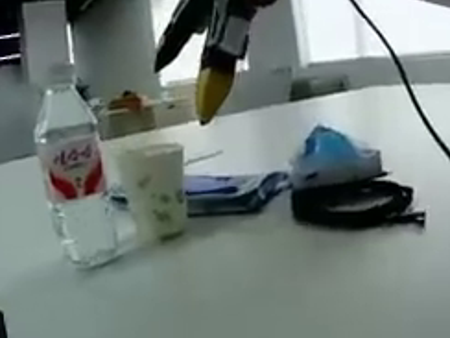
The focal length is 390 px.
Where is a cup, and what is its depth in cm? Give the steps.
Location: (155, 167)
Edge pixels: (127, 196), (183, 188)
Size in the image = √((183 − 127)² + (196 − 188)²) = 57 px
Real size ≈ 5.5 cm
Distance from the camera = focal length × real size / size in the image = 390 × 5.5 / 57 = 37.6 cm
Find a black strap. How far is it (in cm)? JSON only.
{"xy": [327, 207], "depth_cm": 37.0}
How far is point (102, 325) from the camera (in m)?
0.225
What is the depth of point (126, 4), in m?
5.642
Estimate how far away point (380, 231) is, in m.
0.317
